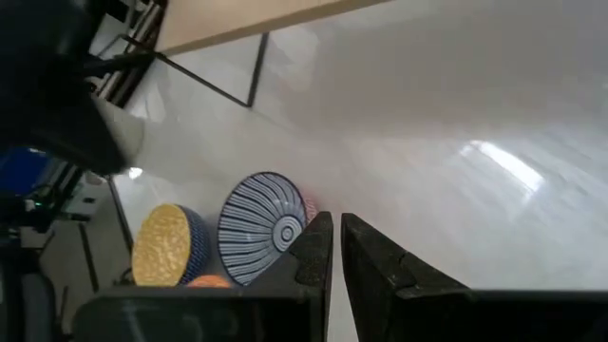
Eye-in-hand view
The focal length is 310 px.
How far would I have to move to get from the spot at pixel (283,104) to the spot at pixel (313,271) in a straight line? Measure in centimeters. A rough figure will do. 37cm.
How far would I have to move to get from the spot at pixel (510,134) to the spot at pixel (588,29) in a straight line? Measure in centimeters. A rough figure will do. 10cm.
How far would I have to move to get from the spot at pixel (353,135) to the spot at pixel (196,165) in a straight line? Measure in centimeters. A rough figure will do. 27cm.
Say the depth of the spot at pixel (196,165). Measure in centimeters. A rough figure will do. 49cm.
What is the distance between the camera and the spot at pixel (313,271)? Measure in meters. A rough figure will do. 0.07m.
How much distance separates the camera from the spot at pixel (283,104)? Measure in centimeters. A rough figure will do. 41cm.
